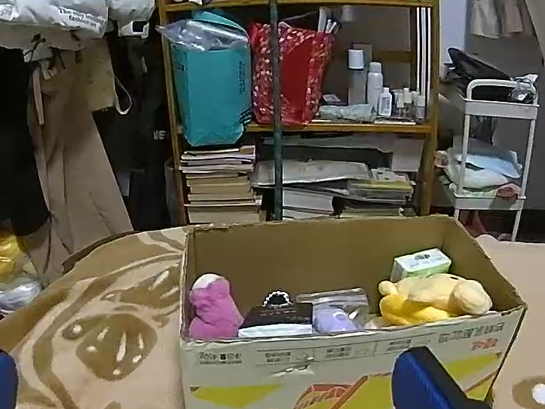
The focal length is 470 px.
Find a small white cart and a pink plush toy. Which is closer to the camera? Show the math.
Small white cart: at (490, 149), depth ≈ 106.4 cm
Pink plush toy: at (212, 305), depth ≈ 31.6 cm
Comparison: 31.6 < 106.4
Closer: pink plush toy
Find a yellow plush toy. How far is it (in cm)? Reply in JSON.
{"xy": [436, 298], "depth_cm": 28.6}
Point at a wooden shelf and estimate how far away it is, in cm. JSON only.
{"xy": [362, 128], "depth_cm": 112.4}
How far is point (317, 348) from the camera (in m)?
0.270
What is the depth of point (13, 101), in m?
0.998
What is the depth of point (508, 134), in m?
1.144
